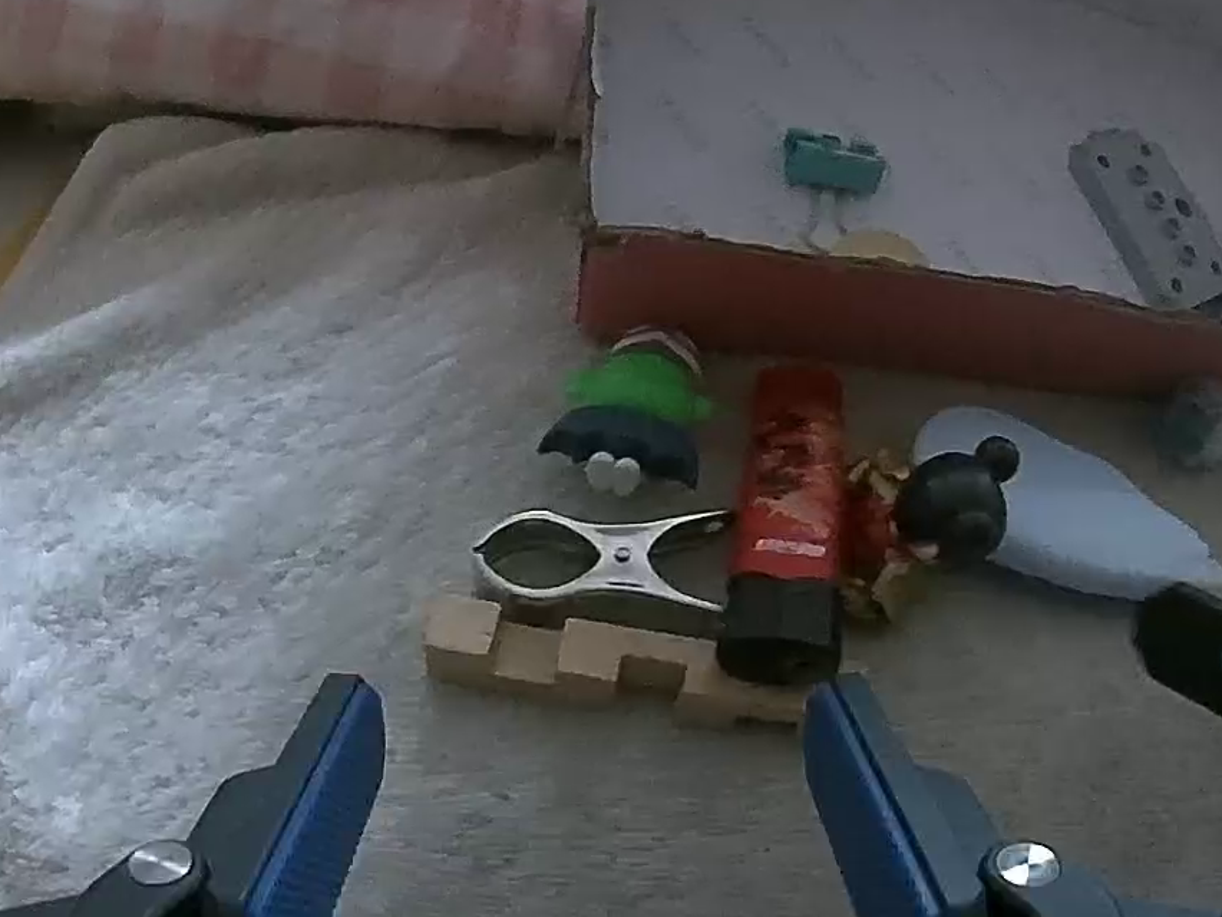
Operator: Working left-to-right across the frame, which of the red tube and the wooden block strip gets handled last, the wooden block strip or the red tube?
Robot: The red tube.
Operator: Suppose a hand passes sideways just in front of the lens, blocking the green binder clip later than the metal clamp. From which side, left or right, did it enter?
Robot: Left.
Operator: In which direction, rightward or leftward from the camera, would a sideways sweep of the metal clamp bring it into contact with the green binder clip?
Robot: Rightward.
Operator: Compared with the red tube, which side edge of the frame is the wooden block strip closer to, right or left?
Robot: Left.
